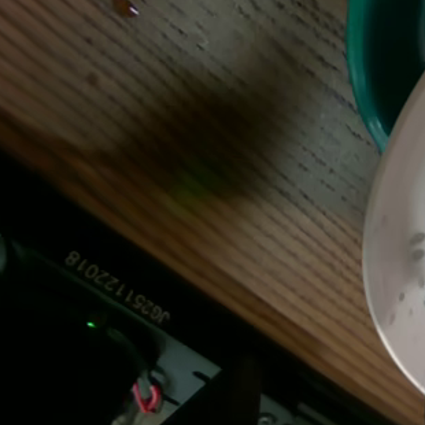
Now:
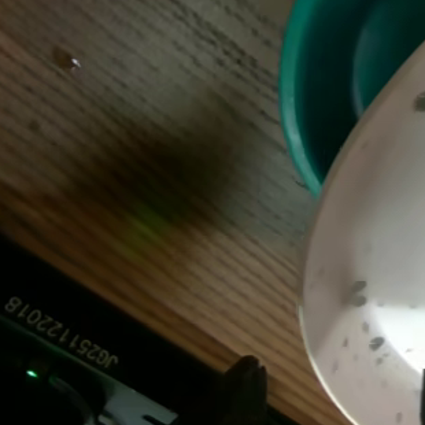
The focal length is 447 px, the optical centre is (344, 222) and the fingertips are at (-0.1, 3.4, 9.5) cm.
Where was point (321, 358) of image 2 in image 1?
[379, 309]
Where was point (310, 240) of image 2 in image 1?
[373, 186]
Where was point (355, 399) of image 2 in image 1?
[410, 353]
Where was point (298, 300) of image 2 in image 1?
[355, 253]
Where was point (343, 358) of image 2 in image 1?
[399, 311]
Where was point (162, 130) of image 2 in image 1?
[217, 80]
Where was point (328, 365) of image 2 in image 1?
[386, 316]
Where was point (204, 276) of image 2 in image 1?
[254, 234]
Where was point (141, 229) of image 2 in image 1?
[192, 185]
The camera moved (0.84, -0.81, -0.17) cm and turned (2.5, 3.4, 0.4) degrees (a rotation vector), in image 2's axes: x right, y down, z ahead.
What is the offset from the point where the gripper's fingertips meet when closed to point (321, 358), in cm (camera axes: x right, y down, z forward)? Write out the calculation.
Same point in image 1: (379, 309)
Lens distortion: small
Corrected for the turn = (379, 309) rotated by (-2.5, -3.4, -0.4) degrees = (353, 329)
Parallax in x = 353 − 321 = 32 px
Pixels from centre = 353 − 344 = 9 px
Depth = (focal length × move right − pixels from centre × move ahead) ÷ parallax = (447 × 0.84 − 9 × (-0.17)) ÷ 32 = (375.48 − (-1.53)) ÷ 32 = 377.01 ÷ 32 = 11.8 cm
Right of the camera = (x − centre x) × depth ÷ focal length = (321 − 344) × 11.8 ÷ 447 = -0.6 cm
Down from the camera = (y − centre y) × depth ÷ focal length = (358 − 222) × 11.8 ÷ 447 = 3.6 cm
Offset = (right, down, depth) − fingertips = (-0.6, 3.6, 11.8) − (-0.1, 3.4, 9.5) = (-0.5, 0.2, 2.3) cm
Between the fingers? no
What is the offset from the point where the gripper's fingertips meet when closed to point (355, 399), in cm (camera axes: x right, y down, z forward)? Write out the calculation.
Same point in image 1: (410, 353)
Lens distortion: small
Corrected for the turn = (410, 353) rotated by (-2.5, -3.4, -0.4) degrees = (385, 373)
Parallax in x = 385 − 355 = 30 px
Pixels from centre = 385 − 344 = 41 px
Depth = (focal length × move right − pixels from centre × move ahead) ÷ parallax = (447 × 0.84 − 41 × (-0.17)) ÷ 30 = (375.48 − (-6.97)) ÷ 30 = 382.45 ÷ 30 = 12.7 cm
Right of the camera = (x − centre x) × depth ÷ focal length = (355 − 344) × 12.7 ÷ 447 = 0.3 cm
Down from the camera = (y − centre y) × depth ÷ focal length = (399 − 222) × 12.7 ÷ 447 = 5.0 cm
Offset = (right, down, depth) − fingertips = (0.3, 5.0, 12.7) − (-0.1, 3.4, 9.5) = (0.4, 1.6, 3.2) cm
Between the fingers? no
